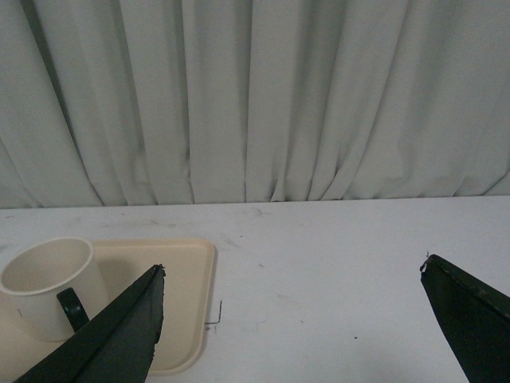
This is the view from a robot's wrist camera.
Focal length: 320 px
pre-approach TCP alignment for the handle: left: 19.9 centimetres, down: 18.1 centimetres
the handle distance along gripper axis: 14.7 centimetres
